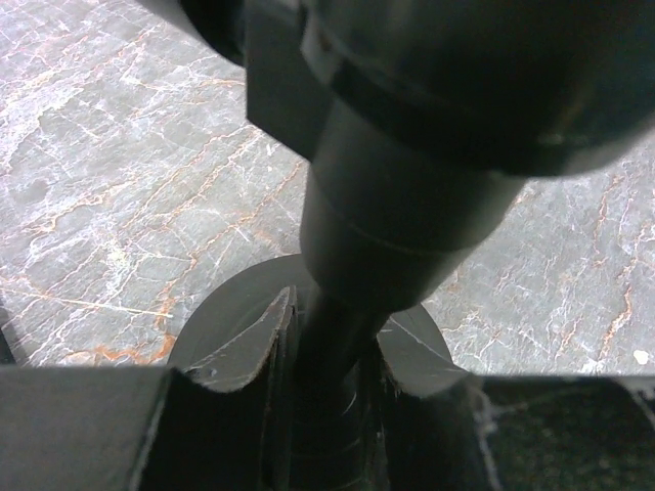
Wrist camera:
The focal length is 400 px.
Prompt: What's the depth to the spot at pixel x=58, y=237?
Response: 0.181 m

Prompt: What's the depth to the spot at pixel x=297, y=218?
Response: 0.201 m

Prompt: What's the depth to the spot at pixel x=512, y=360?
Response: 0.177 m

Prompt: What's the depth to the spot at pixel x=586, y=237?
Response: 0.216 m

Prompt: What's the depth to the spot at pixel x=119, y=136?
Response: 0.213 m

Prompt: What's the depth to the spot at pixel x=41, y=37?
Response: 0.243 m

